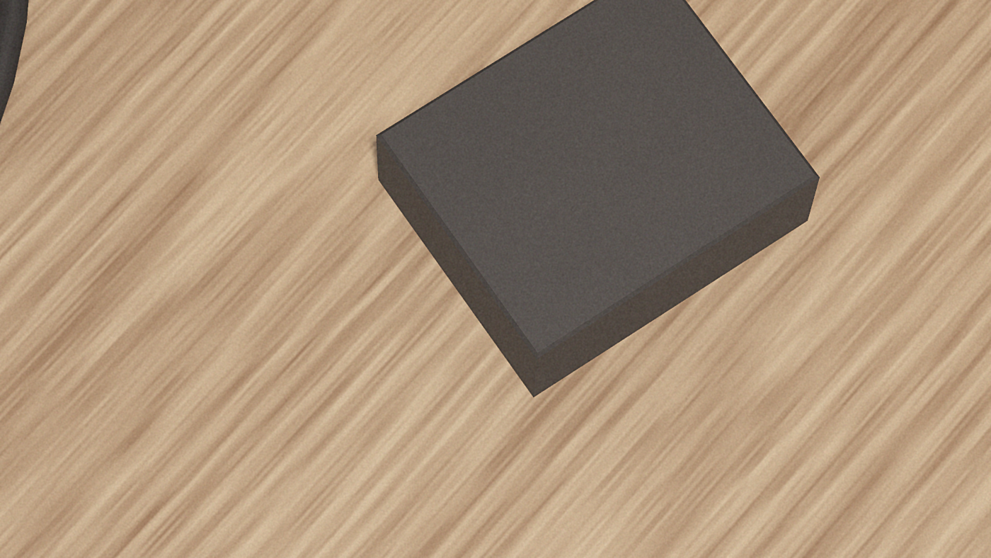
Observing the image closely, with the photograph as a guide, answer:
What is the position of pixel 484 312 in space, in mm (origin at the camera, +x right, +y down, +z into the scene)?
(-2, 7, 723)

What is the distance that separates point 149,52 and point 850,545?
0.184 metres

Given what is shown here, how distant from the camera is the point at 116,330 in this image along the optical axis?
2.403ft

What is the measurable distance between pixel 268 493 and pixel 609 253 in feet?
0.282

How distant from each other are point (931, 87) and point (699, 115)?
0.202ft

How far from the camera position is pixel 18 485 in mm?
721

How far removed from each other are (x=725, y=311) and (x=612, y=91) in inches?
2.09

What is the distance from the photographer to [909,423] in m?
0.728

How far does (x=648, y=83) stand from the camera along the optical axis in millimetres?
723

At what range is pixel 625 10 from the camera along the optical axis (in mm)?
729

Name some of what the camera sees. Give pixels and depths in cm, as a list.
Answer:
- box (594,180): 71.6 cm

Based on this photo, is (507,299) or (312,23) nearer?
(507,299)

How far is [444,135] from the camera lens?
0.719m

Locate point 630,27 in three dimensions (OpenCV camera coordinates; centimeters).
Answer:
(2.8, -5.2, 72.8)

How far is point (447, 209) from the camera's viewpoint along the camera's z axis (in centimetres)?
71.4

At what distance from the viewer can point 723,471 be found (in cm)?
72.4
